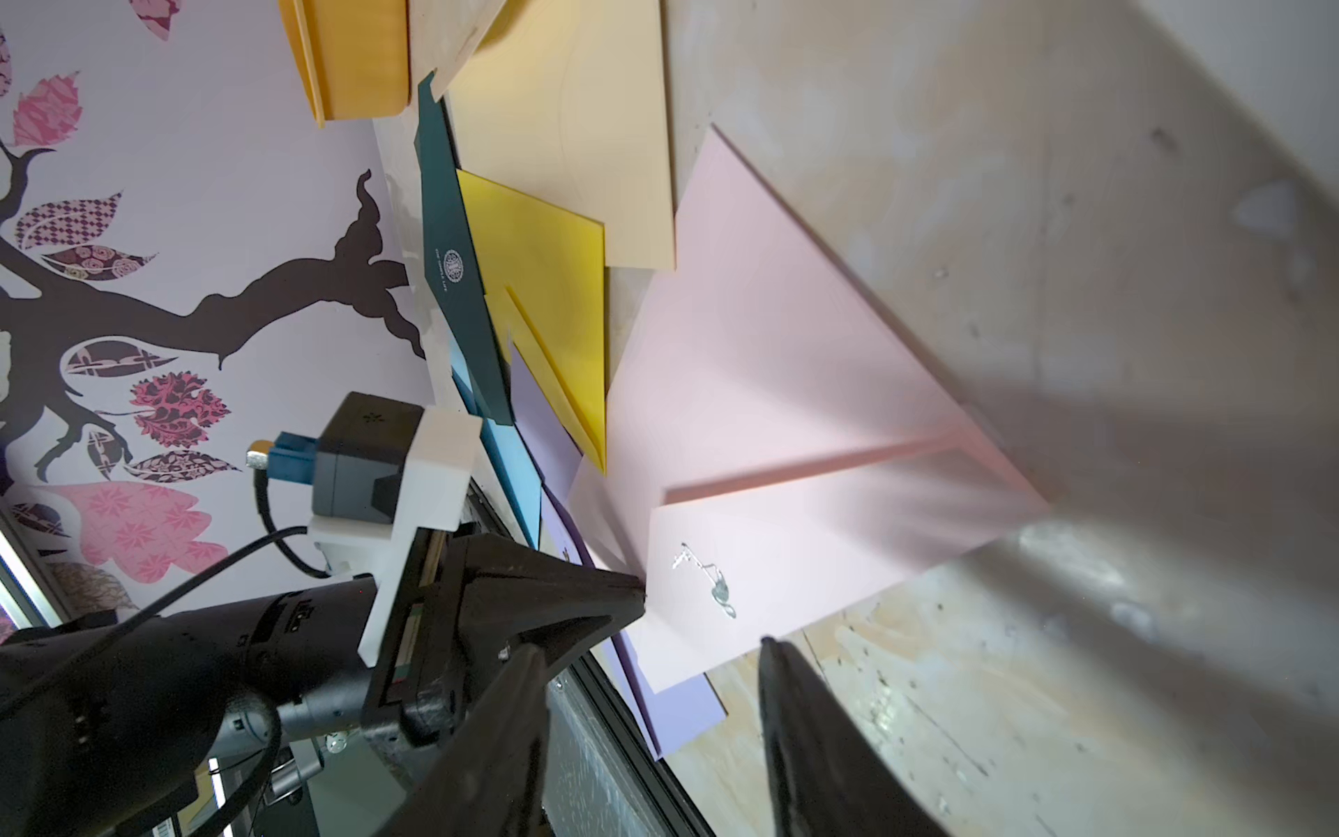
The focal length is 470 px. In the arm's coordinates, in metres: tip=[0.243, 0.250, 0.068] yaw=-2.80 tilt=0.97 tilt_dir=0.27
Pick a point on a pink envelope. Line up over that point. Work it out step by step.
Pink envelope: at (802, 463)
Where the gripper would land: (836, 555)
Error right in the picture ≈ -0.014 m
Error up in the picture ≈ 0.020 m
Picture right, in the arm's axes = (cos(yaw), sin(yaw)) = (cos(-2.80), sin(-2.80)) = (-0.942, -0.335)
Picture up, in the arm's axes = (-sin(yaw), cos(yaw)) = (0.335, -0.942)
Move = error right × picture right + error up × picture up = -0.014 × (-0.942, -0.335) + 0.020 × (0.335, -0.942) = (0.020, -0.014) m
Goal = tip + move = (0.243, 0.250) + (0.020, -0.014) = (0.263, 0.236) m
Distance to move = √(0.020² + (-0.014)²) = 0.024 m
Lined up to begin with (within 0.02 m)? 0.024 ≥ 0.02, so no
